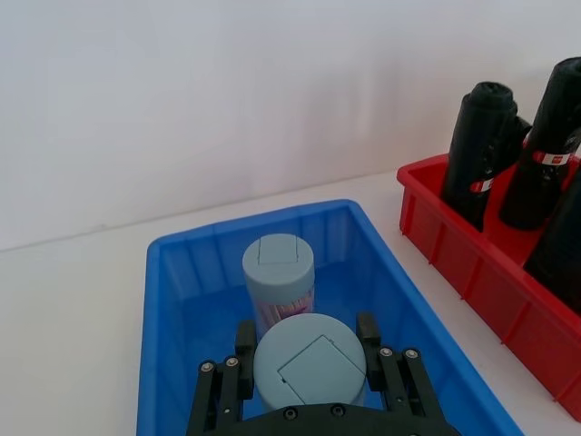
### Which of these two is further from the camera: the point at (173, 178), the point at (539, 170)?
the point at (173, 178)

### Which lies at a shorter distance from the camera: the point at (547, 272) or the point at (434, 288)?
the point at (547, 272)

### Which of the two, the point at (540, 106) or the point at (482, 17), is further from the camera?
the point at (482, 17)

### Please verify whether the lens is less than 20 centimetres from the point at (263, 200).
no

